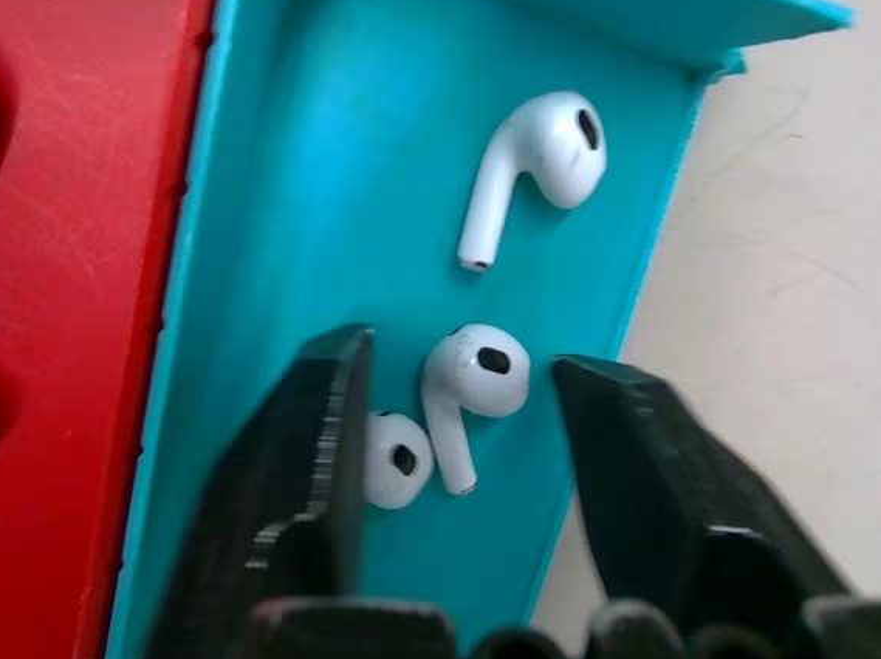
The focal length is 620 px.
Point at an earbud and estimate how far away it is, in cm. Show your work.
Position in the image: (477, 368)
Edges: (435, 451), (504, 332)
Apparent size = sqrt((504 - 435)^2 + (451 - 332)^2) = 138 px
True size: about 2.4 cm
Distance = focal length * true size / apparent size = 620 * 2.4 / 138 = 10.8 cm
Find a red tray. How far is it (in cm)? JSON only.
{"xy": [87, 44], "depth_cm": 8.7}
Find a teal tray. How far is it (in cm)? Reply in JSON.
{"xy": [363, 81], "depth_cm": 9.6}
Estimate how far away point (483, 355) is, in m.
0.099
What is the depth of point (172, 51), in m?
0.089
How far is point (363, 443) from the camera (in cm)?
9.0
